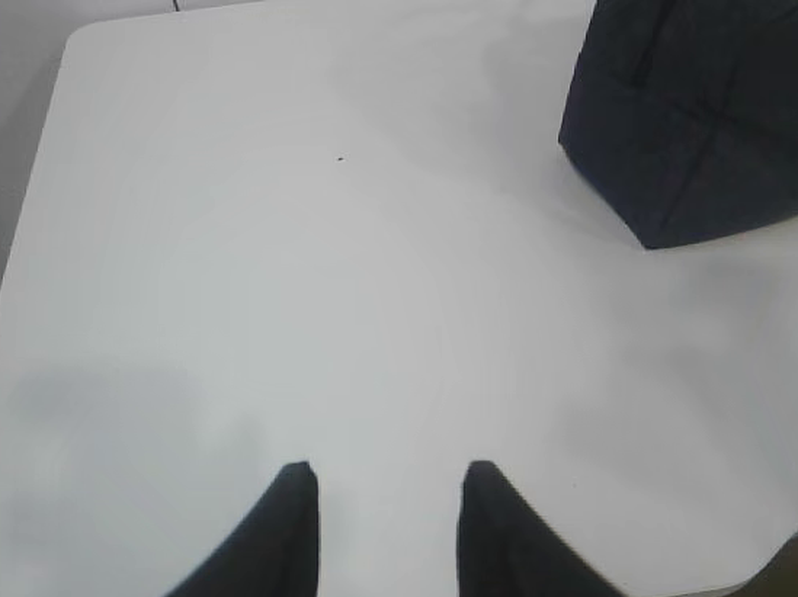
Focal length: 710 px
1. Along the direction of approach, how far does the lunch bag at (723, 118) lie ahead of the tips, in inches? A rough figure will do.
12 inches.
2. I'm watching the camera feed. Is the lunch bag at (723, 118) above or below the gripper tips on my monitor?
Above.
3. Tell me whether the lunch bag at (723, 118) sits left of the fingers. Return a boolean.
False
